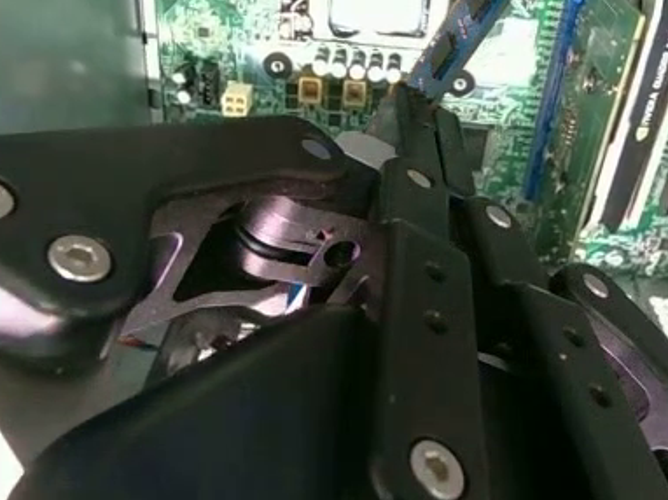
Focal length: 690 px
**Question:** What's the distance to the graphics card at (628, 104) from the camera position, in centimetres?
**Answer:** 20.1

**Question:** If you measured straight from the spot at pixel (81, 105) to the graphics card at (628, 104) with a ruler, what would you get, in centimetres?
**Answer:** 17.9

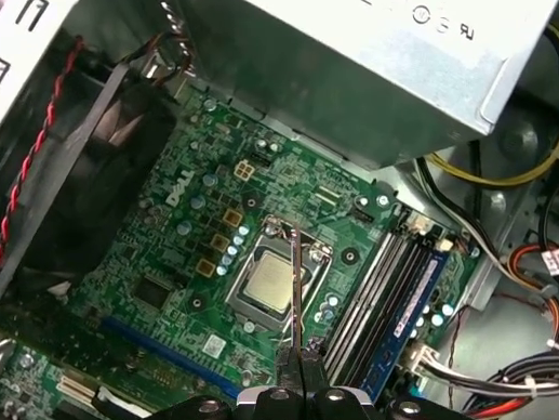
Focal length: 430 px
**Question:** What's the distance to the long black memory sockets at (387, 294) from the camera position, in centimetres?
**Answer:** 28.3

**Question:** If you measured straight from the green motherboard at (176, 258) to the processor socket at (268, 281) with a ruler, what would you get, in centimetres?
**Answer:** 6.3

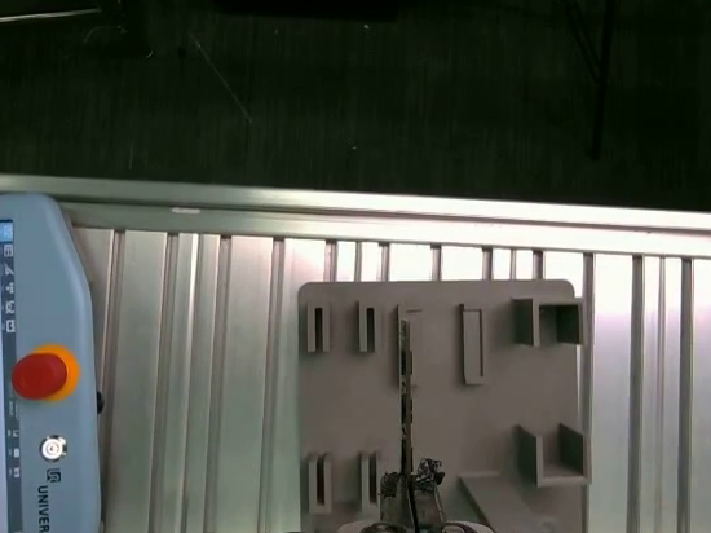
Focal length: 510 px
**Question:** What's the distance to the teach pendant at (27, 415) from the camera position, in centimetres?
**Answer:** 34.2

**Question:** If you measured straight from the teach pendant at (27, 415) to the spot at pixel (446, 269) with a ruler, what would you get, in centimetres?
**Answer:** 30.4

